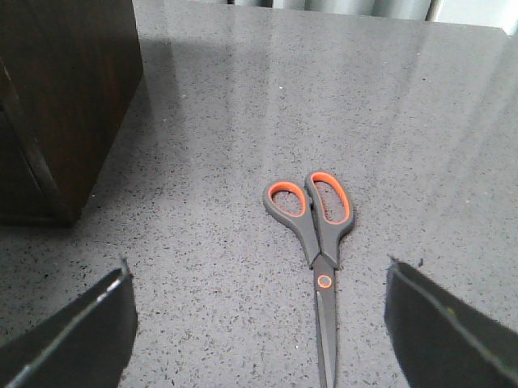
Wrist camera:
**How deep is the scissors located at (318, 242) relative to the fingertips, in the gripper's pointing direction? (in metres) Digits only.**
0.180

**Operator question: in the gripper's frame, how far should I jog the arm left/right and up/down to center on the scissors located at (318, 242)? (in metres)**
right: 0.047, then down: 0.083

